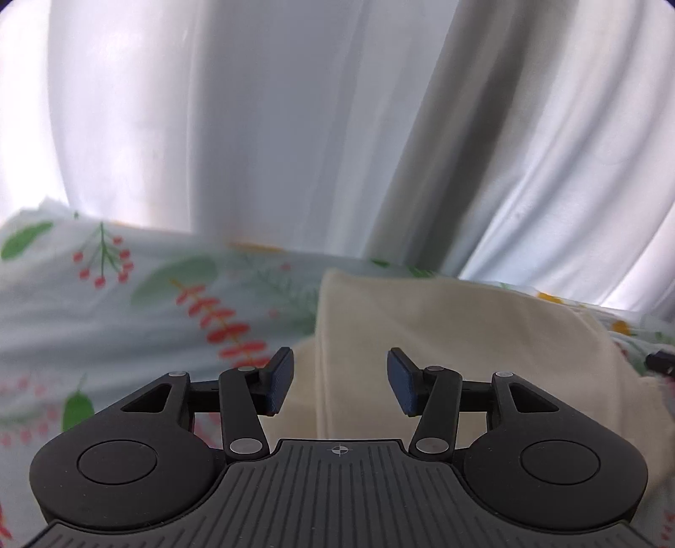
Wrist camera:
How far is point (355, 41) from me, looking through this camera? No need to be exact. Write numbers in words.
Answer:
Twenty-one centimetres.
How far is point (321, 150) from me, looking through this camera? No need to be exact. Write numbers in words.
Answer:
Twenty-eight centimetres.
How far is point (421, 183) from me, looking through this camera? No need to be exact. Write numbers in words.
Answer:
Twenty-nine centimetres.
